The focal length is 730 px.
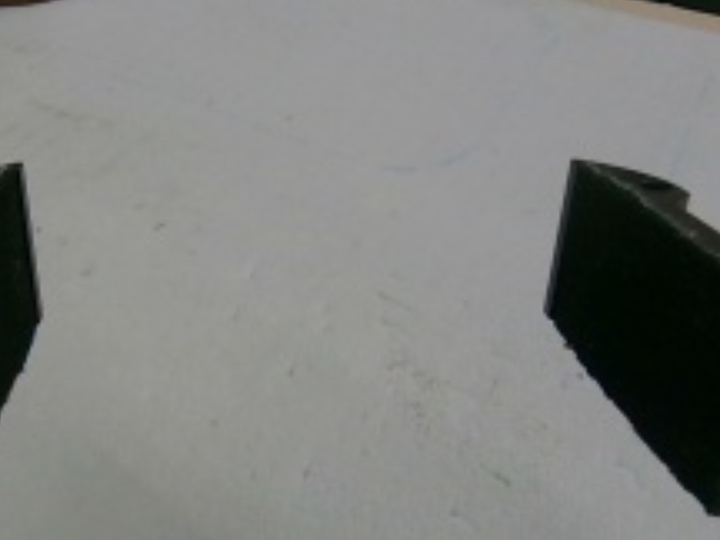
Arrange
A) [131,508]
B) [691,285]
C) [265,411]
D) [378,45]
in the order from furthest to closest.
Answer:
[378,45], [265,411], [131,508], [691,285]

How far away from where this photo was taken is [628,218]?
0.336ft

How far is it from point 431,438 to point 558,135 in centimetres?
16.6

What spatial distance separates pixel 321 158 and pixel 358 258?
0.061m

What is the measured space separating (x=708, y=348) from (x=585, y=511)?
0.382ft

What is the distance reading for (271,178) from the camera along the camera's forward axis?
282 mm

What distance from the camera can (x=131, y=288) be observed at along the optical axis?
232 millimetres

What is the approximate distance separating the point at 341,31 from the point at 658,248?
31.1 cm

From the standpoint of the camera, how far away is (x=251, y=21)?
15.10 inches

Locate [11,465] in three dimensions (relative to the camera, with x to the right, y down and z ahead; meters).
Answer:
(-0.092, 0.052, 0.182)

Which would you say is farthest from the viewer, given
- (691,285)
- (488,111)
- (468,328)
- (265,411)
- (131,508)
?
(488,111)

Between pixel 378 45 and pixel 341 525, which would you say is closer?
pixel 341 525

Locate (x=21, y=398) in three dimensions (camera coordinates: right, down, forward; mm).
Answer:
(-97, 37, 196)

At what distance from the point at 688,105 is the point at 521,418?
20.0 centimetres

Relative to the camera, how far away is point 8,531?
169 millimetres

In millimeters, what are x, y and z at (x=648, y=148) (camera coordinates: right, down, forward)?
(114, -50, 315)

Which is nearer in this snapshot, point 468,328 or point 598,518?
point 598,518

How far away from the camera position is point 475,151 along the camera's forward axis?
0.305m

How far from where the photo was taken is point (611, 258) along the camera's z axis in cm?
10.7

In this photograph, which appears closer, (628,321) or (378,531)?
(628,321)

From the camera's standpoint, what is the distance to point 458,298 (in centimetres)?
24.3

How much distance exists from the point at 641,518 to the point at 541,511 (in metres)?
0.024

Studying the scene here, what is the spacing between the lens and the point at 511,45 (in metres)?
0.377
